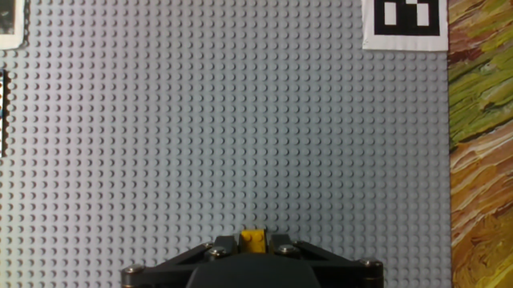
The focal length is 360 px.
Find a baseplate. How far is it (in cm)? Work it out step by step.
Position in the image: (211, 120)
Endpoints: (6, 143), (448, 143)
Apparent size = 448 - 6 = 442 px
Actual size ≈ 32.5 cm
Depth = focal length * actual size / apparent size = 360 * 32.5 / 442 = 26.5 cm
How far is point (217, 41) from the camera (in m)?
0.272
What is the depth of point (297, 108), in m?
0.270
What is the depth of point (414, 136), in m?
0.272
